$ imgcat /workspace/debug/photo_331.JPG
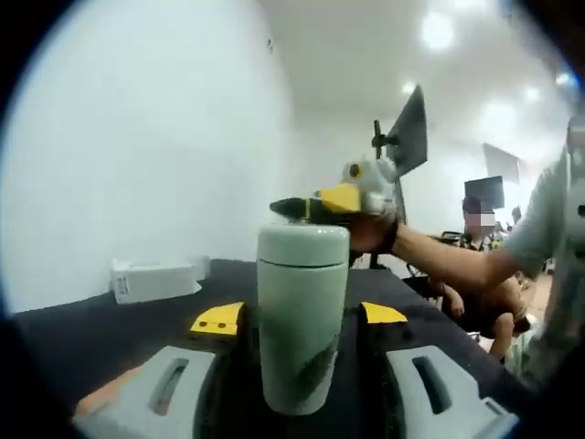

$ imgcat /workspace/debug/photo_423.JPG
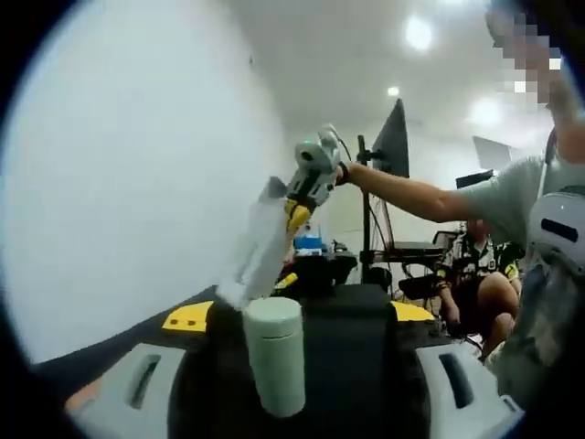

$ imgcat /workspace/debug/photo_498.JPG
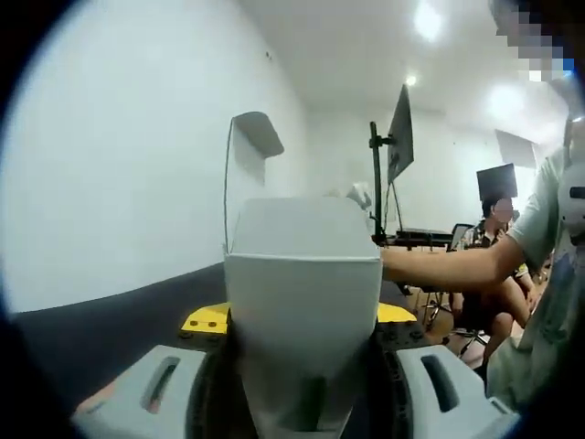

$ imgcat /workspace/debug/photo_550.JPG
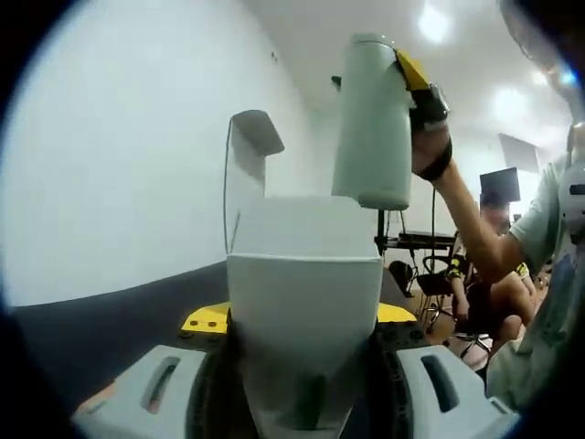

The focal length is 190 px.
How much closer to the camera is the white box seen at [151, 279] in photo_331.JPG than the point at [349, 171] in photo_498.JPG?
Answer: 2.144 meters
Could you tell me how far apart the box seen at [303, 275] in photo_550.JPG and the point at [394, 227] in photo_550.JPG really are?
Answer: Around 2.521 meters
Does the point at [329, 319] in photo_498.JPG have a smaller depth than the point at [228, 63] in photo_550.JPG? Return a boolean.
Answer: True
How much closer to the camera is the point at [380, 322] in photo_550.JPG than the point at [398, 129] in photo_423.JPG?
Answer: 0.585 meters
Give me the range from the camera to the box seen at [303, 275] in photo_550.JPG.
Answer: Around 0.076 meters
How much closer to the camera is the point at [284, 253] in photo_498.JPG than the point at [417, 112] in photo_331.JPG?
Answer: 0.505 meters
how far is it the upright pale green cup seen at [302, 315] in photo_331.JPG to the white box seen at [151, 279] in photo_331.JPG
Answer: Around 0.332 meters
